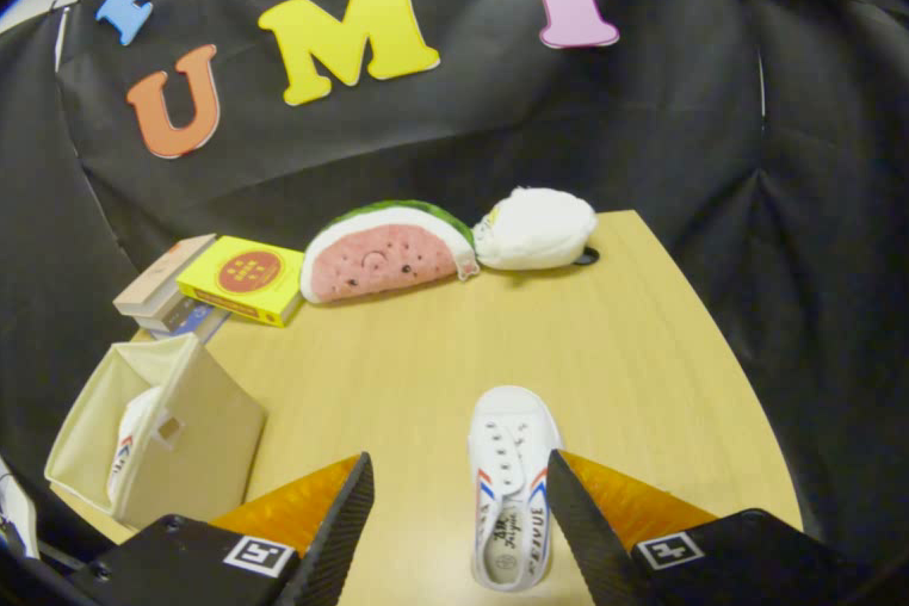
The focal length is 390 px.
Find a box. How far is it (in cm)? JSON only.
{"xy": [150, 298], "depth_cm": 56.8}
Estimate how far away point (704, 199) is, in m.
0.769
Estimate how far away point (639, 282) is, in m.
0.525
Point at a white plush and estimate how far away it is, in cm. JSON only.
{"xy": [532, 233], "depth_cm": 54.2}
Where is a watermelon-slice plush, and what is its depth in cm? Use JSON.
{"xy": [394, 245], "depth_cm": 58.3}
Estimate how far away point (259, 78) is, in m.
0.656
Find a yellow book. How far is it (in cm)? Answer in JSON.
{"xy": [241, 274], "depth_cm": 63.6}
